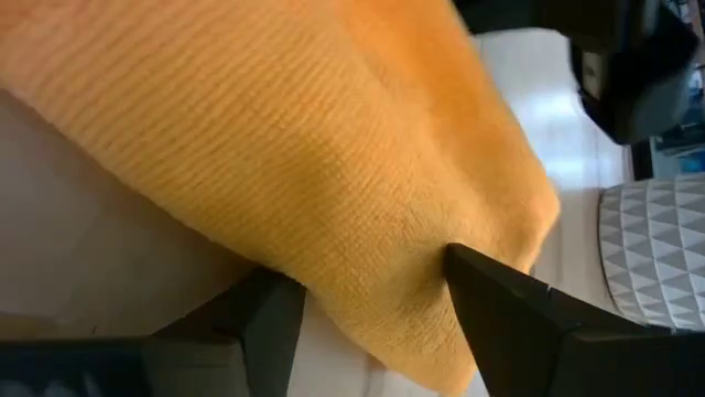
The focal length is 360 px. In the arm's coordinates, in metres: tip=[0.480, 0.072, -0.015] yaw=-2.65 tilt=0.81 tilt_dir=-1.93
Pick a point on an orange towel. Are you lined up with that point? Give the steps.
Orange towel: at (375, 254)
Spot straight below the gripper: (385, 260)
Error right in the image ~ -0.013 m
Error up in the image ~ 0.003 m
Image right, in the arm's axes = (cos(yaw), sin(yaw)) = (cos(-2.65), sin(-2.65)) = (-0.882, -0.472)
Image up, in the arm's axes = (-sin(yaw), cos(yaw)) = (0.472, -0.882)
Move = error right * image right + error up * image up = -0.013 * (-0.882, -0.472) + 0.003 * (0.472, -0.882) = (0.013, 0.003) m
Goal = tip + move = (0.480, 0.072) + (0.013, 0.003) = (0.493, 0.075) m
Length of the move = sqrt(0.013**2 + 0.003**2) = 0.013 m
Lined up (within 0.02 m)? 0.013 < 0.02, so yes
